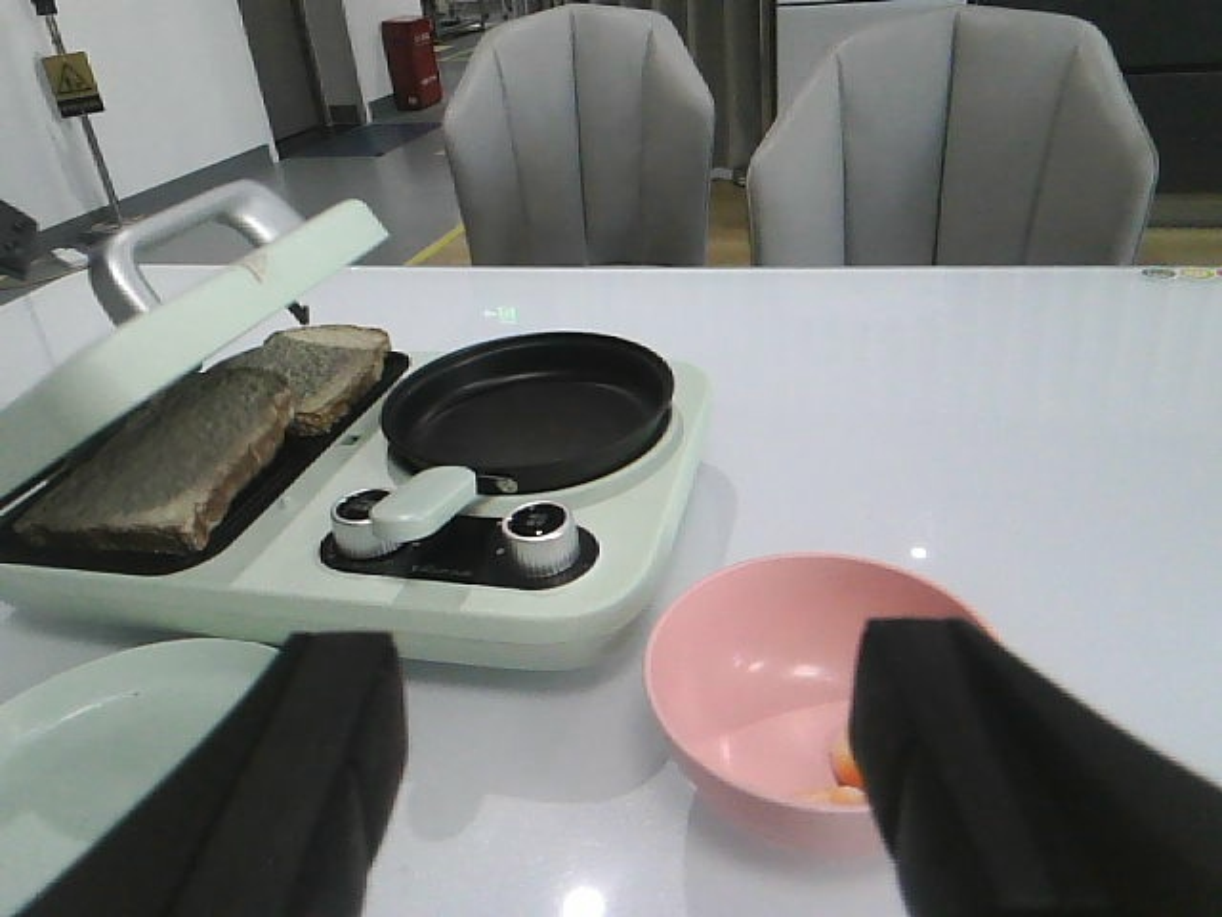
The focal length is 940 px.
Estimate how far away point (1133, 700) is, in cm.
39.2
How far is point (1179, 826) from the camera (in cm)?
6.5
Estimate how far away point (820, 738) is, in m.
0.380
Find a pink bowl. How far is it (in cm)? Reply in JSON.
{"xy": [753, 654], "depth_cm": 39.8}
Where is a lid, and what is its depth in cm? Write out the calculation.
Pixel: (159, 344)
Edges: (156, 308), (194, 365)
Apparent size = sqrt((194 - 156)^2 + (365 - 308)^2) = 69 px
Physical size: about 2.8 cm
Distance = focal length * physical size / apparent size = 940 * 2.8 / 69 = 38.1 cm
